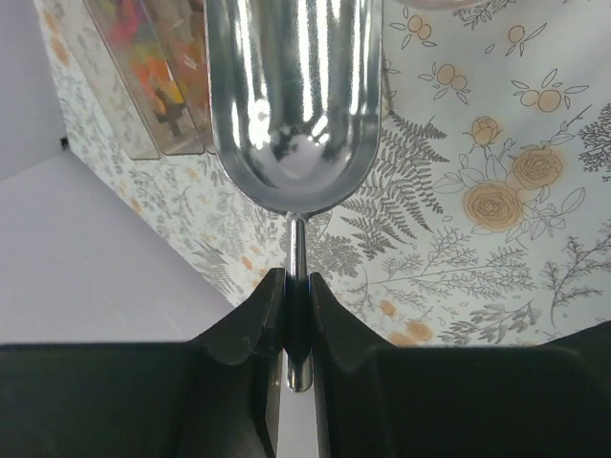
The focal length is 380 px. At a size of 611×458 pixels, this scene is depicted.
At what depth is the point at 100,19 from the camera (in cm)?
40.9

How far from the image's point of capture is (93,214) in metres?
0.70

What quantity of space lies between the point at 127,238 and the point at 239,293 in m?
0.26

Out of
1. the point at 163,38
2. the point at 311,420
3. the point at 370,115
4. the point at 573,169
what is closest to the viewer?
the point at 370,115

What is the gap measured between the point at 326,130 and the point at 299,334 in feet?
0.22

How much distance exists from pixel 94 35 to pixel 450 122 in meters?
0.44

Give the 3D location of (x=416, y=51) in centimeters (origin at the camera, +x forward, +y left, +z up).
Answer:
(24.2, -7.1, 11.4)

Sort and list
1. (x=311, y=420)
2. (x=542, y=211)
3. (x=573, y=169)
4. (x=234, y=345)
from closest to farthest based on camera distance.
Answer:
(x=234, y=345) < (x=573, y=169) < (x=542, y=211) < (x=311, y=420)

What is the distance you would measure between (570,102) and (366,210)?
17.2 centimetres

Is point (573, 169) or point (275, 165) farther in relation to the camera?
point (573, 169)

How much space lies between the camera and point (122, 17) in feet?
1.25

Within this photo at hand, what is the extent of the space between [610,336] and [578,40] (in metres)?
0.21

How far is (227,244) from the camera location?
541 millimetres

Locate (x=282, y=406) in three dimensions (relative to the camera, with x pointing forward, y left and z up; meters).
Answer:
(0.640, 0.040, -0.307)

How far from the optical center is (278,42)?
0.388 ft

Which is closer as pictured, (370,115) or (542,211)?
(370,115)

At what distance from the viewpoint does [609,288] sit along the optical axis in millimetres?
253

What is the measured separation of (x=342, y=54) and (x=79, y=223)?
0.71 metres

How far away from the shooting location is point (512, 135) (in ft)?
0.78

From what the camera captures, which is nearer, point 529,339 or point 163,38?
point 529,339

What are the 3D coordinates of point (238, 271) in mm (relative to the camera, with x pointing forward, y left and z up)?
(568, 102, -64)

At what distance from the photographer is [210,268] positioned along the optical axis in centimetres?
62.7

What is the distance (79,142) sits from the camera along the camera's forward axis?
2.181 ft
